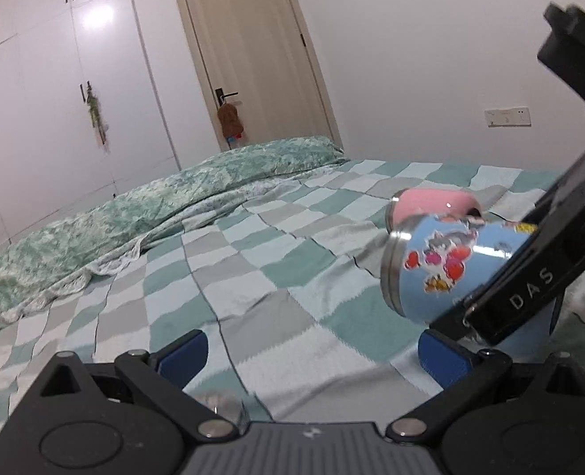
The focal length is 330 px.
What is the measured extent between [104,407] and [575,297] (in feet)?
1.068

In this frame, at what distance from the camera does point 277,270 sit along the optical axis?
1.659ft

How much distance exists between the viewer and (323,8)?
6.725 feet

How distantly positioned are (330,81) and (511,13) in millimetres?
1575

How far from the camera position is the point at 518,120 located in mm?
1266

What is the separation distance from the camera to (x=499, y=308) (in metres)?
0.108

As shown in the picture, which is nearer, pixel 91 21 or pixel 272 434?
pixel 272 434

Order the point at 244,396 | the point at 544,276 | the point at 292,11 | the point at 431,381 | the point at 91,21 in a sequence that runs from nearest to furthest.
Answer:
the point at 544,276 → the point at 431,381 → the point at 244,396 → the point at 91,21 → the point at 292,11

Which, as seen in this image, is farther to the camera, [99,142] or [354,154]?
[354,154]

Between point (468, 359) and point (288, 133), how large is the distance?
8.023ft

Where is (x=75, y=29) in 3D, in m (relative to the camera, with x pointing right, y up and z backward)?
(-1.506, 1.420, -1.549)

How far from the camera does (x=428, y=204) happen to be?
1.249ft

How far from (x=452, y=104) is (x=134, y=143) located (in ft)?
6.379

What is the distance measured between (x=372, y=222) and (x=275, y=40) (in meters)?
2.233

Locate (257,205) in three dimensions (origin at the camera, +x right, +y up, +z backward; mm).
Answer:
(-100, 93, -951)

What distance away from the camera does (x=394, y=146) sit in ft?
7.033

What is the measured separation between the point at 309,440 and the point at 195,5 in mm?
2609

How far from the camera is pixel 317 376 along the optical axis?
0.869 ft

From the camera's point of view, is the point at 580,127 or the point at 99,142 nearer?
the point at 580,127

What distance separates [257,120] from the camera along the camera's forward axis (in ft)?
7.446

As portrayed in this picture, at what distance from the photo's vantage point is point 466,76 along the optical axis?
1.417m

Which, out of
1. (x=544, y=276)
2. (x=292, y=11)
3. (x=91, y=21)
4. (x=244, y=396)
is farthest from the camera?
(x=292, y=11)

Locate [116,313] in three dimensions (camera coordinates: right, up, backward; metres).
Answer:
(-0.324, -0.135, -0.532)
